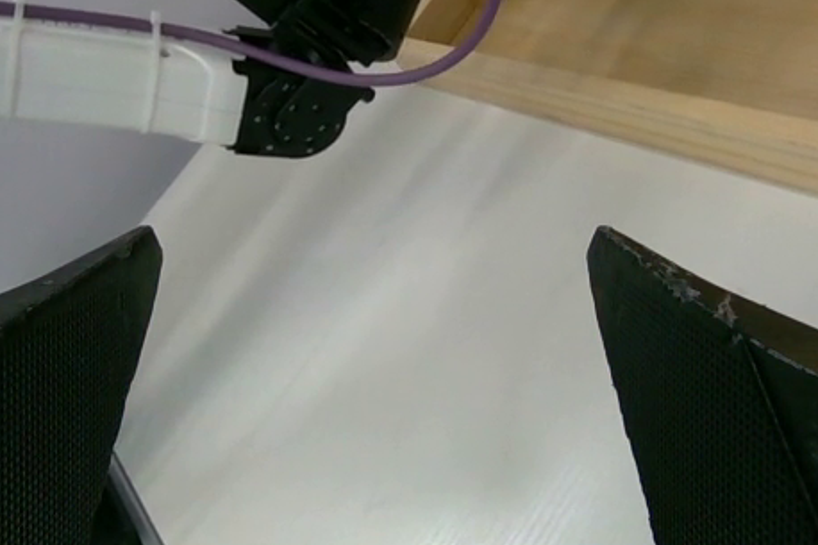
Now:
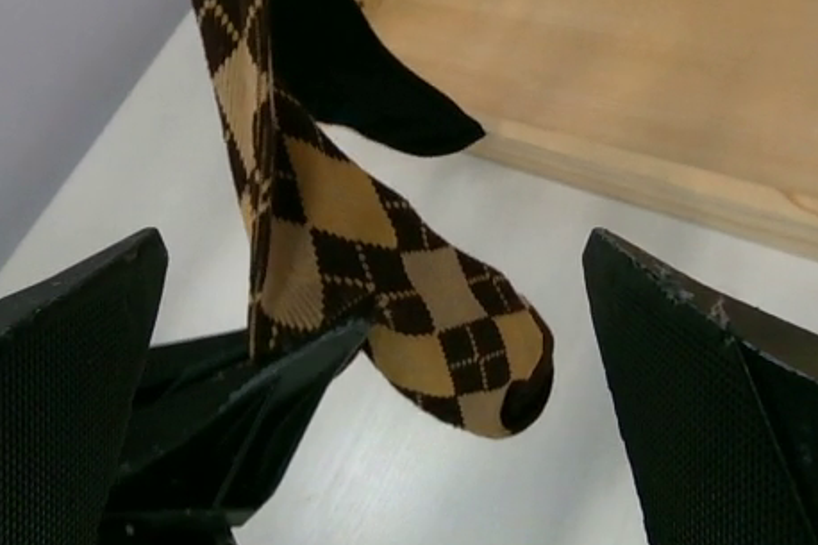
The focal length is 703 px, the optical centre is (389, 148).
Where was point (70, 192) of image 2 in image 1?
[190, 170]
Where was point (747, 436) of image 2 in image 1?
on the gripper
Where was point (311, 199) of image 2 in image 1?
moved
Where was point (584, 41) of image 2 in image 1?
[738, 7]
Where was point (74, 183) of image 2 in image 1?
[195, 162]
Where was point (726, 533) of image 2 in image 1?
on the gripper
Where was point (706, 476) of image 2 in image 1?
on the gripper
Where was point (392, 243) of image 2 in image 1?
moved
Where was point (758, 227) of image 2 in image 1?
out of view
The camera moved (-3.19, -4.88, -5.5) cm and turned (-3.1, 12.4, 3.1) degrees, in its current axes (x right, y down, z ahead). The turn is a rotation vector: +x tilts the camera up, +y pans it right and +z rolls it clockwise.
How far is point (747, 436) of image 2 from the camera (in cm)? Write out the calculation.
Match in image 1: it moves with the camera, so can't triangulate
Depth ≈ 8.4 cm
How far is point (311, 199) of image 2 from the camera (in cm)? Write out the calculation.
Match in image 1: it moved, so can't triangulate
Depth ≈ 24.5 cm
